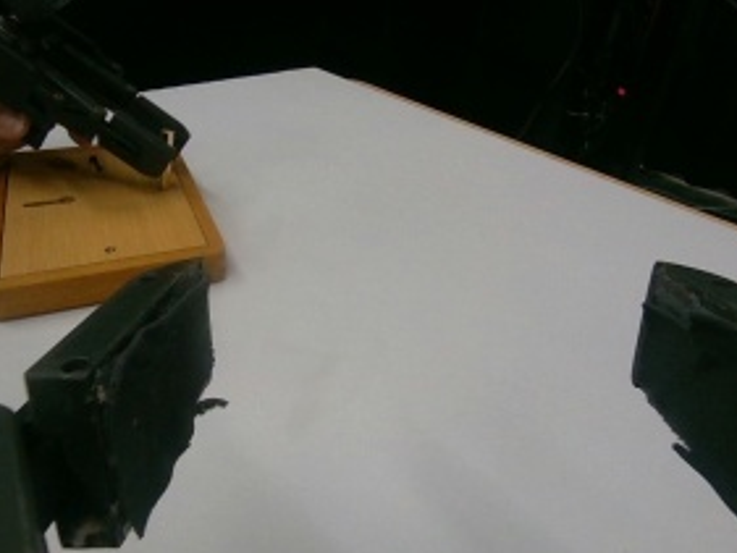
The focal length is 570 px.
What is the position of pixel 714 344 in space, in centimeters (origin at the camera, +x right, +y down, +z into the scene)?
(4.9, 1.0, 8.1)

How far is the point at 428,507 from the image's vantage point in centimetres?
21.6

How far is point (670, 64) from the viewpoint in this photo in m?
1.503

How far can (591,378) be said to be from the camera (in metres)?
0.283

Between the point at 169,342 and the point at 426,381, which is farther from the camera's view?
the point at 426,381

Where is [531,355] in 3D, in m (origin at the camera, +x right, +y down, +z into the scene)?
(0.084, 0.040, 0.295)

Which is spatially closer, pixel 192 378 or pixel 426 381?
pixel 192 378

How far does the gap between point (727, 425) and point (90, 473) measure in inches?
3.28

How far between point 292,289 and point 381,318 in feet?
0.179

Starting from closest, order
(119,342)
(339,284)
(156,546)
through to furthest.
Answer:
1. (119,342)
2. (156,546)
3. (339,284)

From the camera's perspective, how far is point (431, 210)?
42.3 centimetres

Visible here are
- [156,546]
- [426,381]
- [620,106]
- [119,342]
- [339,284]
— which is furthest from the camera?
[620,106]

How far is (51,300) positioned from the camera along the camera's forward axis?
0.928ft

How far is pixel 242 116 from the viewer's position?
563mm

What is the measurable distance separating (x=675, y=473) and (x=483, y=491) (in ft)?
0.277

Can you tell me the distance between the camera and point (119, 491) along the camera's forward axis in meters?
0.068

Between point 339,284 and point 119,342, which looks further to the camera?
point 339,284

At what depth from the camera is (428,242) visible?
38.5cm

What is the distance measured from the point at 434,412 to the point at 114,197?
237mm

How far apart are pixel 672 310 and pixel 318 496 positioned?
162 mm

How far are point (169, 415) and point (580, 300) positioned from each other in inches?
11.96

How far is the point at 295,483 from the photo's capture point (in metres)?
0.220

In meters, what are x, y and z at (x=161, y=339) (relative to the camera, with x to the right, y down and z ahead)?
(-0.029, 0.009, 0.079)
